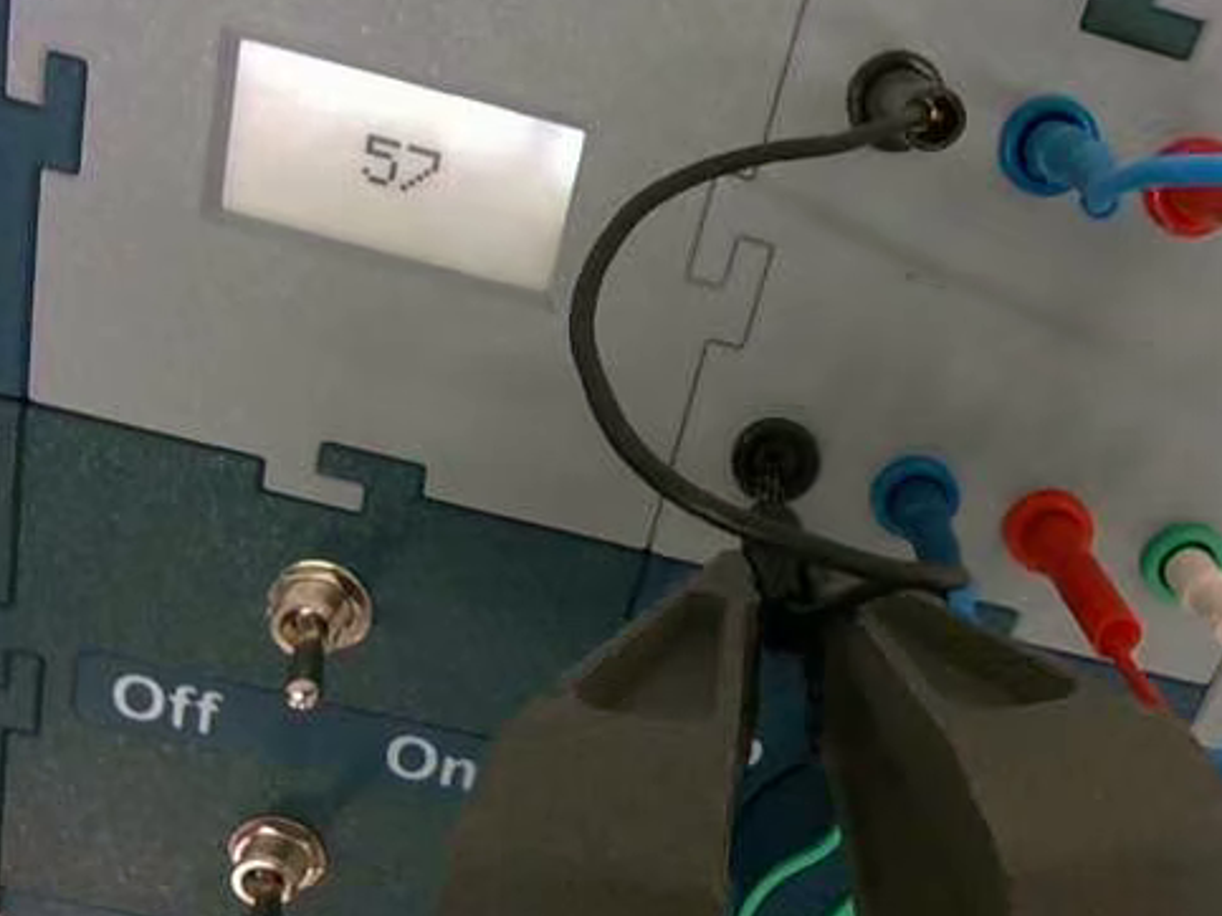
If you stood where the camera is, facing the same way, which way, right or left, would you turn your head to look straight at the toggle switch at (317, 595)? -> Left
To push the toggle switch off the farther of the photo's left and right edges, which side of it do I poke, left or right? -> Left
